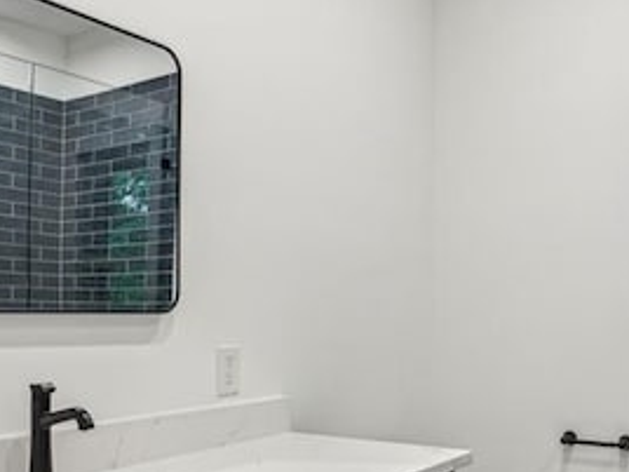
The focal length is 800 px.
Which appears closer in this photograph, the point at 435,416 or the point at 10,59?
the point at 10,59

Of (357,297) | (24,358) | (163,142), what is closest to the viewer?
(24,358)

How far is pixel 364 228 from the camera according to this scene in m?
2.60

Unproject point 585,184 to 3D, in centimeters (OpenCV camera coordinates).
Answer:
(91, -17, 264)

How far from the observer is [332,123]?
249 cm

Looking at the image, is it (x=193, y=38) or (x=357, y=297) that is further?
(x=357, y=297)

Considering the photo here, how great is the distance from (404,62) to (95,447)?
5.92ft

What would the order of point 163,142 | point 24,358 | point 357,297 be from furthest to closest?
point 357,297, point 163,142, point 24,358

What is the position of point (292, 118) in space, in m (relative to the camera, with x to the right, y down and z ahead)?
(-0.06, -0.33, 2.33)

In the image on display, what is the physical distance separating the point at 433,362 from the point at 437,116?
922mm

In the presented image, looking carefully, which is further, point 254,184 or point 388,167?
point 388,167

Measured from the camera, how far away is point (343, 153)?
2530 mm

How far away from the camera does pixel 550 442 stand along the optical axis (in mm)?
2624

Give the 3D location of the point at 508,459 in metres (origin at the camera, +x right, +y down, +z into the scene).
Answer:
(0.68, 0.79, 2.71)

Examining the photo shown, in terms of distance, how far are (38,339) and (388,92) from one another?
1591mm

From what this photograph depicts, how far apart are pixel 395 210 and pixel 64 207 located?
136 centimetres

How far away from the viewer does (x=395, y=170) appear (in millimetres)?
2784

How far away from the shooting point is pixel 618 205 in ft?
8.41

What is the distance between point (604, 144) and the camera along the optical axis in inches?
103

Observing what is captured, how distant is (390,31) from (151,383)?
1.58 m

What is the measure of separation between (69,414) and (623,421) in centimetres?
180

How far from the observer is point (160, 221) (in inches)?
72.6

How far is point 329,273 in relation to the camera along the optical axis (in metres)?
2.42
